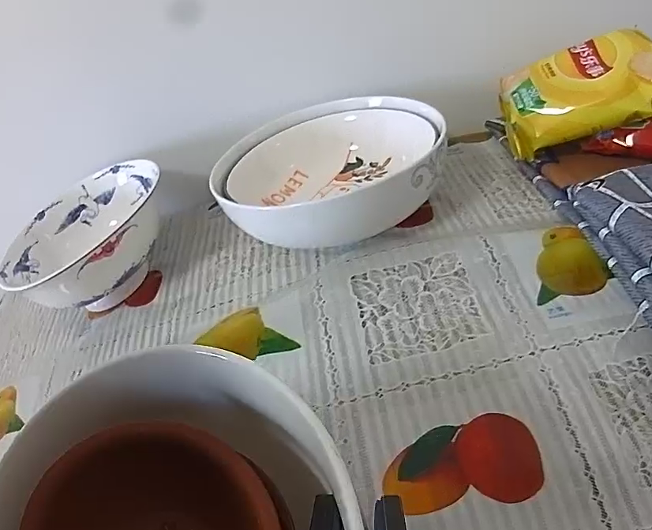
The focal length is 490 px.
**Question:** Would you say point (390, 211) lies more than 66 cm from where the camera is? (Y/N)
**Answer:** N

**Question:** Find the depth of point (1, 229). [centimetres] Round it.
**Answer:** 50 cm

**Question:** Is point (376, 396) or point (260, 57) the nearer one?
**Answer:** point (376, 396)

**Question:** Tell me the distance from the camera to point (275, 175). [centimetres] Round it.
**Answer:** 45 cm

**Question:** What distance is point (470, 99) from the camera at? [centimetres] Round it.
**Answer:** 50 cm

